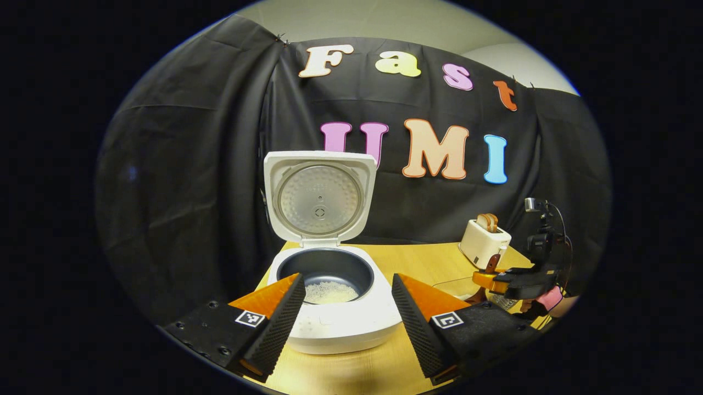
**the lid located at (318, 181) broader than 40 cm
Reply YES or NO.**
NO

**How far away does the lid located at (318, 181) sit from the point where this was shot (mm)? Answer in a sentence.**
The z-distance from the camera to the lid located at (318, 181) is 358 mm.

